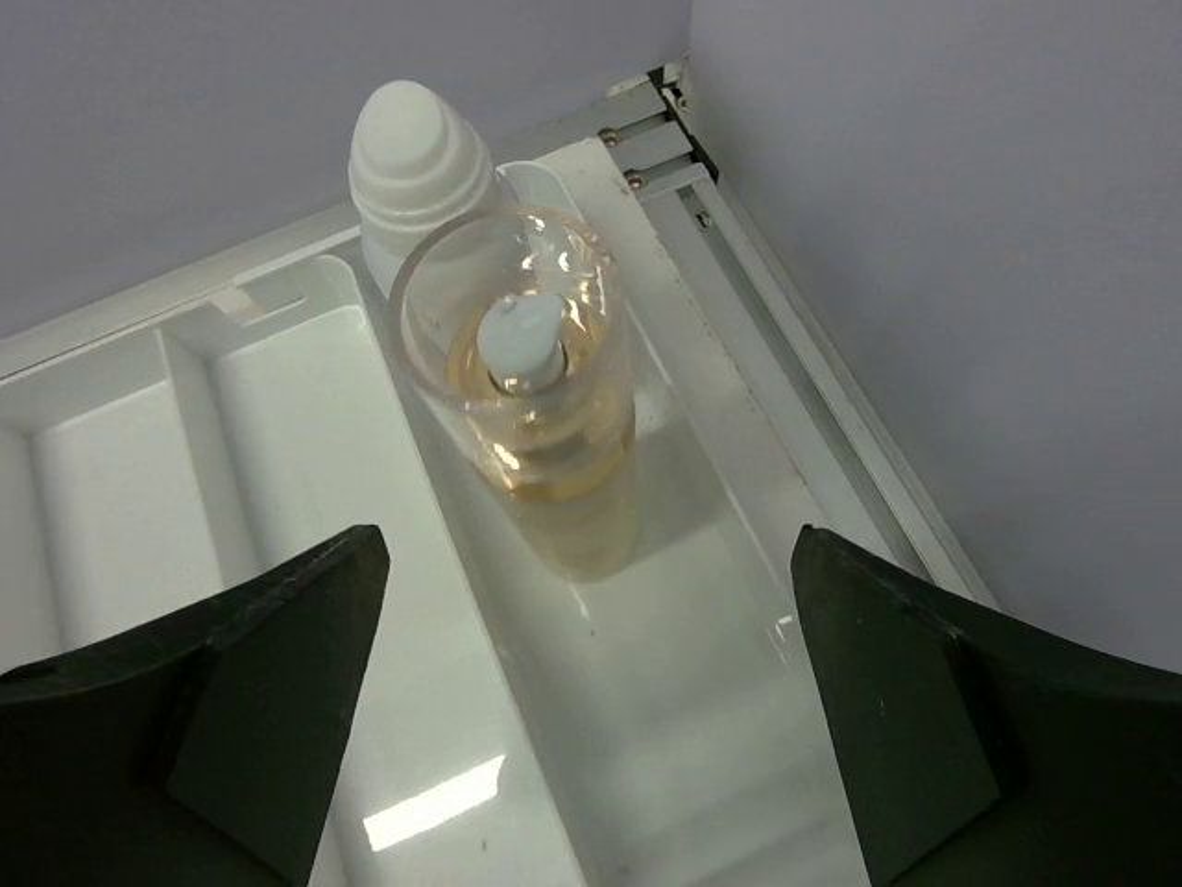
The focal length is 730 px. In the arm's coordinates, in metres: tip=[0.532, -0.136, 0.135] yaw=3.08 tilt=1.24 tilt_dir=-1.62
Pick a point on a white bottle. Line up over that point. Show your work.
White bottle: pixel (420, 165)
Spot straight below the gripper: (607, 626)
Gap right in the picture: about -0.035 m
Gap up in the picture: about 0.077 m
Picture right, in the arm's axes = (cos(yaw), sin(yaw)) = (cos(3.08), sin(3.08)) = (-0.998, 0.062)
Picture up, in the arm's axes = (-sin(yaw), cos(yaw)) = (-0.062, -0.998)
Move = gap right * picture right + gap up * picture up = -0.035 * (-0.998, 0.062) + 0.077 * (-0.062, -0.998) = (0.030, -0.079) m
Goal = tip + move = (0.532, -0.136) + (0.030, -0.079) = (0.562, -0.215) m
Distance to move = sqrt(0.030^2 + (-0.079)^2) = 0.085 m
Lined up already (within 0.02 m)? 0.085 >= 0.02, so no
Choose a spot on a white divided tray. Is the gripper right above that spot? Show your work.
White divided tray: pixel (621, 729)
Spot straight below the gripper: (607, 626)
Gap right in the picture: about 0.004 m
Gap up in the picture: about -0.036 m
Picture right, in the arm's axes = (cos(yaw), sin(yaw)) = (cos(3.08), sin(3.08)) = (-0.998, 0.062)
Picture up, in the arm's axes = (-sin(yaw), cos(yaw)) = (-0.062, -0.998)
Move = gap right * picture right + gap up * picture up = 0.004 * (-0.998, 0.062) + (-0.036) * (-0.062, -0.998) = (-0.002, 0.036) m
Goal = tip + move = (0.532, -0.136) + (-0.002, 0.036) = (0.530, -0.100) m
Distance to move = sqrt((-0.002)^2 + 0.036^2) = 0.036 m
Lined up (within 0.02 m)? 0.036 >= 0.02, so no
